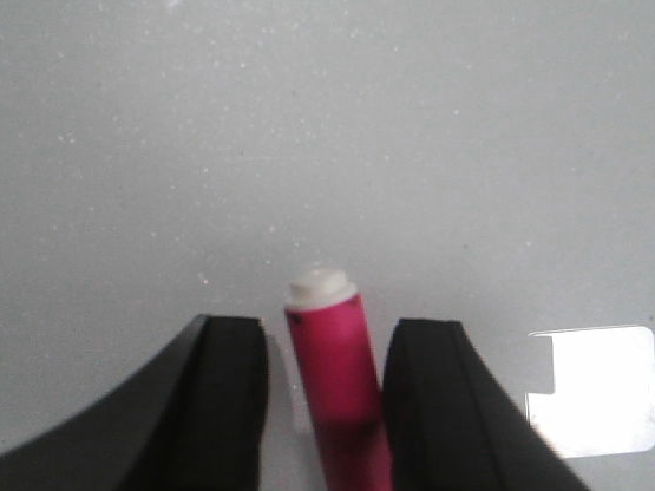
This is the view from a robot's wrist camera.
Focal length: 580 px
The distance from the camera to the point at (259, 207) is 14.2 centimetres.
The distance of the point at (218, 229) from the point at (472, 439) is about 8.1 centimetres.
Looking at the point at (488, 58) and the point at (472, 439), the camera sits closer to the point at (472, 439).
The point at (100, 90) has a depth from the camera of 14.0 centimetres.
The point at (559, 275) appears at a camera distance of 14.5 centimetres.
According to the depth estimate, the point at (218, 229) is 14.3 centimetres from the camera.
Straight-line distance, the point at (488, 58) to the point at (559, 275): 5.6 centimetres.
